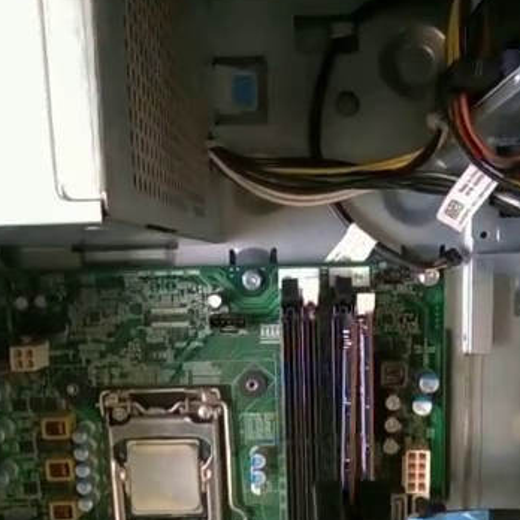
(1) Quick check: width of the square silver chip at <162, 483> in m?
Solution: 0.031 meters, roughly.
